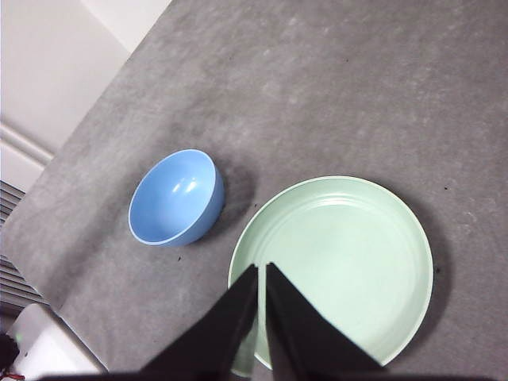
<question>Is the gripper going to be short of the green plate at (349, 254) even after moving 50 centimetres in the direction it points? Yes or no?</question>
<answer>no</answer>
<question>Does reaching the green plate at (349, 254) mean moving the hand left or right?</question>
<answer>Hmm, right.</answer>
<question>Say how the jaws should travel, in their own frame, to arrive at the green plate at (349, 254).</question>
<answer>The gripper should go 8.9 centimetres right, 11.9 centimetres down and 20.8 centimetres forward.</answer>
